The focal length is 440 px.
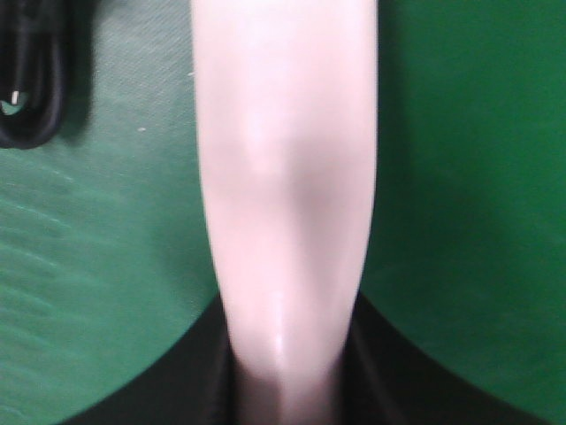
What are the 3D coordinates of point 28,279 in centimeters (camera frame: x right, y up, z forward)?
(-11.1, -3.6, 19.2)

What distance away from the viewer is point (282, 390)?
91 mm

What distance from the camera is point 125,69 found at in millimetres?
162

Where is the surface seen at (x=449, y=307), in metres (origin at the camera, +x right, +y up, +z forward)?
(0.077, -0.052, 0.206)

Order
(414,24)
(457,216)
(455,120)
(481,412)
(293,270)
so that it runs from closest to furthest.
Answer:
(481,412) → (293,270) → (414,24) → (455,120) → (457,216)

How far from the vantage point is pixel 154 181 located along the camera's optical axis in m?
0.181

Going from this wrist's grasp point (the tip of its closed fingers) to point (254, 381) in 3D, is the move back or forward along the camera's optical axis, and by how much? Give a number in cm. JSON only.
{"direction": "back", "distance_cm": 2.7}

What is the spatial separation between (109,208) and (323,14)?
0.127 m

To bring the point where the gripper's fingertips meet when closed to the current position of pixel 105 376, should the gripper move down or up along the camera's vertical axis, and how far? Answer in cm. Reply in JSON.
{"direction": "down", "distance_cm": 5.6}

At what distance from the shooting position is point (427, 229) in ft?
0.583

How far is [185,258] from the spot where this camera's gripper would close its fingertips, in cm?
8.4

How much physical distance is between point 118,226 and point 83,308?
0.044 metres

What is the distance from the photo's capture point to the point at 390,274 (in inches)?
7.87

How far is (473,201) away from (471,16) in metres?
0.078

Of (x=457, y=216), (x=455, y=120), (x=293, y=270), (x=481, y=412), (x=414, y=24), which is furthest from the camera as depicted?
(x=457, y=216)

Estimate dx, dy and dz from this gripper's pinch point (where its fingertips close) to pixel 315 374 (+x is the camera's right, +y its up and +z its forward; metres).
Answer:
(0.006, -0.007, -0.029)

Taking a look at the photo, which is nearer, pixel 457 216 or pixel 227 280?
pixel 227 280

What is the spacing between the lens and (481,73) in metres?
0.155

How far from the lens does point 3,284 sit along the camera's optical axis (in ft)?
0.631

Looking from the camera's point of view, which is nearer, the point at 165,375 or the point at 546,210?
the point at 165,375

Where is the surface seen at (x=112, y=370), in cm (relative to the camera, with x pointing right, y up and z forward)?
(-8.2, -8.3, 20.9)

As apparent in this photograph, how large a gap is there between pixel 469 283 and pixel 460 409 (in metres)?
0.154

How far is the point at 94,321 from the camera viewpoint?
0.200 metres

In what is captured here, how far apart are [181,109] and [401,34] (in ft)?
0.278

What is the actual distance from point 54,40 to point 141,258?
0.092 m

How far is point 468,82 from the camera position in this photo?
0.510 feet

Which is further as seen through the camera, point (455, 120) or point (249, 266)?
point (455, 120)
